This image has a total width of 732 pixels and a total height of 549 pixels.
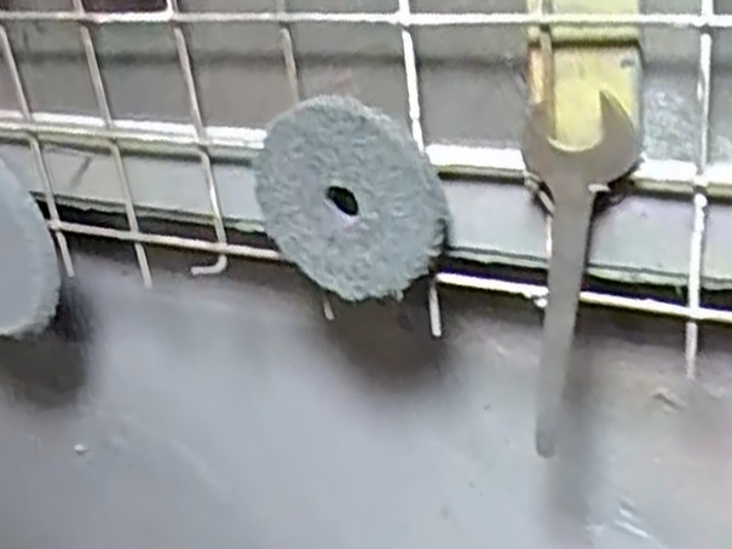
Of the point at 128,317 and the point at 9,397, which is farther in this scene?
the point at 9,397

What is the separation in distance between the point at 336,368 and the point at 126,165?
0.548 ft

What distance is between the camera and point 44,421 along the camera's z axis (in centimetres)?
70.2

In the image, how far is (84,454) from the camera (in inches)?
27.39

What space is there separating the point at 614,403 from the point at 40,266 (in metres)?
0.31

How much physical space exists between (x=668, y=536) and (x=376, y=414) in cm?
17.2

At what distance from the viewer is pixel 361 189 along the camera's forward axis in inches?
15.82

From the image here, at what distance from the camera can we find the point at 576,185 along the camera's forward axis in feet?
1.19

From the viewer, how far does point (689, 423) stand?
45.2 cm

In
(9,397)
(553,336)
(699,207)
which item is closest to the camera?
(699,207)

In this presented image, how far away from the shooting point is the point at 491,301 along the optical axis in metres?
0.46

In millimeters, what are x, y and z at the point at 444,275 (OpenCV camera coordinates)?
(34, 0, 414)

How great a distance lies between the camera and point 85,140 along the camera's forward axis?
1.611 feet

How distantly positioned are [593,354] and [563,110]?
0.14 m

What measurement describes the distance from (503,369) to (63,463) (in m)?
0.39

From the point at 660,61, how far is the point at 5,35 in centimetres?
34.0

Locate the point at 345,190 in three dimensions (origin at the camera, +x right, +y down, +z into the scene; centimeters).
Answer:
(-0.9, -3.6, 40.7)

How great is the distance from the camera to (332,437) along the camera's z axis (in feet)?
1.94

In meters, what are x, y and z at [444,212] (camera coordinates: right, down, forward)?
(0.032, -0.026, 0.392)

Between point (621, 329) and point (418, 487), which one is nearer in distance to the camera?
point (621, 329)

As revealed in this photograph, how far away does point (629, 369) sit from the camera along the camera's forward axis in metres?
0.45

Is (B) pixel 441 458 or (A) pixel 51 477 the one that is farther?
(A) pixel 51 477

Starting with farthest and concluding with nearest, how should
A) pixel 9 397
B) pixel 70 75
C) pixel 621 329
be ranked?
pixel 9 397, pixel 70 75, pixel 621 329
